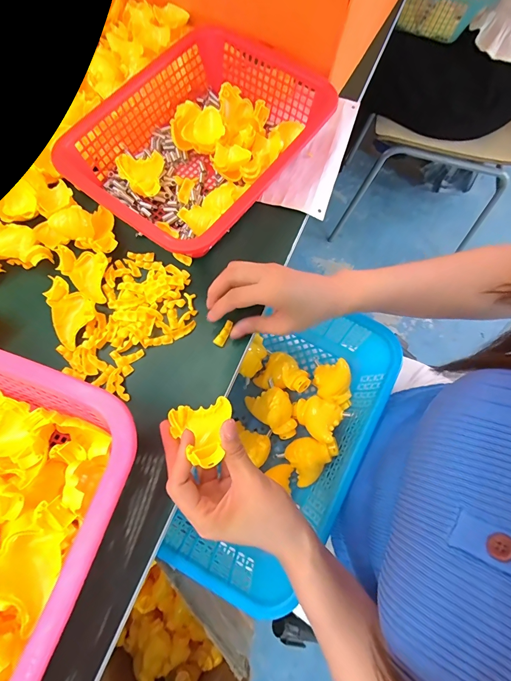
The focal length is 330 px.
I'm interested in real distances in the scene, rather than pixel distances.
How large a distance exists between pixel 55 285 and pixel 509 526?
0.421 meters

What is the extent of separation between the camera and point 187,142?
413mm

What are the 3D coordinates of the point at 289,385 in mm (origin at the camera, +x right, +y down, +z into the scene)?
(46, 60, 436)

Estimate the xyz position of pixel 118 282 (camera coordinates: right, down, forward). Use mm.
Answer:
(-159, -68, 377)

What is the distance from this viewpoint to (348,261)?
1287 millimetres

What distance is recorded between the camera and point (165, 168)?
0.425 metres

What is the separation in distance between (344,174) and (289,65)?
1.083 m

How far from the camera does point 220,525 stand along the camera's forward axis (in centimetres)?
24.9

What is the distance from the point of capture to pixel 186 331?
0.357m

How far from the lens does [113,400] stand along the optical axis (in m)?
0.253

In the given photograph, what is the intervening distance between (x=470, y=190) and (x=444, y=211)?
109mm

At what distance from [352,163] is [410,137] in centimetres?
57.6

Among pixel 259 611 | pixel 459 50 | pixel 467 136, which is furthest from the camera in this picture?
pixel 467 136

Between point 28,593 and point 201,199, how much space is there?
40.6 cm

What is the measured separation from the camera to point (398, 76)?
2.459 ft

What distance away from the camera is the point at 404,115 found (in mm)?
841

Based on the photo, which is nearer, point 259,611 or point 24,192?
point 259,611

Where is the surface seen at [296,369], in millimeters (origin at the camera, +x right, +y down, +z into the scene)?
(54, 39, 433)

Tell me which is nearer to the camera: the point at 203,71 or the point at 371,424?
the point at 371,424

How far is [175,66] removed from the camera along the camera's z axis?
0.410m

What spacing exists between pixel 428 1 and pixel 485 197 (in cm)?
86.6

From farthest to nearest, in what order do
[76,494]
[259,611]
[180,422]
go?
[259,611] > [180,422] > [76,494]
